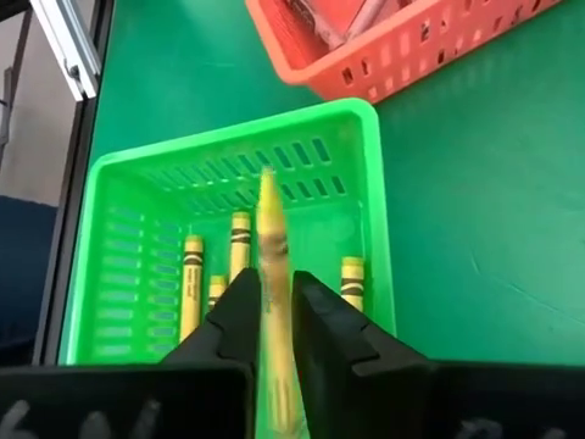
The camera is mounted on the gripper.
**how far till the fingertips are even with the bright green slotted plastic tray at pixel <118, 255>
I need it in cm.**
5.2

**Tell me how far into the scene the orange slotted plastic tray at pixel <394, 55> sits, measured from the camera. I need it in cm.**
13.7

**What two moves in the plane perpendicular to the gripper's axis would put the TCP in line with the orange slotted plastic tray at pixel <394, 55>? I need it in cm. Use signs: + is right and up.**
+4.3, +6.1

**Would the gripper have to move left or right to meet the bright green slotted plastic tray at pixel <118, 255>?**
left

